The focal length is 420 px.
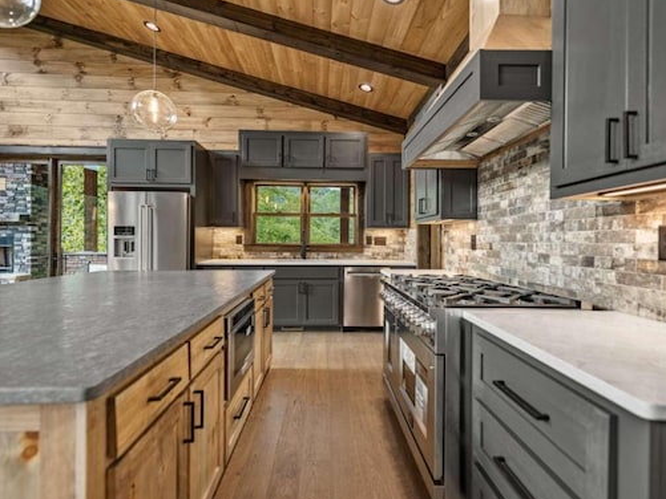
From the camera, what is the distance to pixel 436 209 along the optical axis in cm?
332

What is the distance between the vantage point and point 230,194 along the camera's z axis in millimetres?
5519

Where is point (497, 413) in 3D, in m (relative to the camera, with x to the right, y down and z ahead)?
(0.56, 0.55, 1.41)

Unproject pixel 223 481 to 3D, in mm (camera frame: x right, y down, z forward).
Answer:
(-526, 1121, 2039)

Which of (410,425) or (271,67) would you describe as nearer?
(410,425)

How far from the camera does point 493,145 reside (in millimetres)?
2526

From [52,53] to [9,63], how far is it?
1.80 feet

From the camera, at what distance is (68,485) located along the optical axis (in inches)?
31.1

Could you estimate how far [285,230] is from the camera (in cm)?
584

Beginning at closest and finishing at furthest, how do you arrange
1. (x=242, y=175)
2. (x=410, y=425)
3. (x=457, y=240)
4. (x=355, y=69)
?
1. (x=410, y=425)
2. (x=457, y=240)
3. (x=355, y=69)
4. (x=242, y=175)

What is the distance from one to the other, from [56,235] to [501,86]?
5.92 meters

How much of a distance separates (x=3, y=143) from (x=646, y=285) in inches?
273

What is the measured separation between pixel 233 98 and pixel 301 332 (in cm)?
326

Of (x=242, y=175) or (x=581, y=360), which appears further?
(x=242, y=175)

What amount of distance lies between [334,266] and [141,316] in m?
3.81

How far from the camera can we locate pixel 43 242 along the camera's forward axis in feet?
18.5

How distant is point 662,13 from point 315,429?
247 cm

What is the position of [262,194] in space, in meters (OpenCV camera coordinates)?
(-0.98, -0.77, 5.85)

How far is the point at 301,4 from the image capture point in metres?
3.56

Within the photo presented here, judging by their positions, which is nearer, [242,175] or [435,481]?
[435,481]

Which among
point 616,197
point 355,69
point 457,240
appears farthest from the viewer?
point 355,69

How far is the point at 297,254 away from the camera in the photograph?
5.82 metres

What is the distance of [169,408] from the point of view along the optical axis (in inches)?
47.9
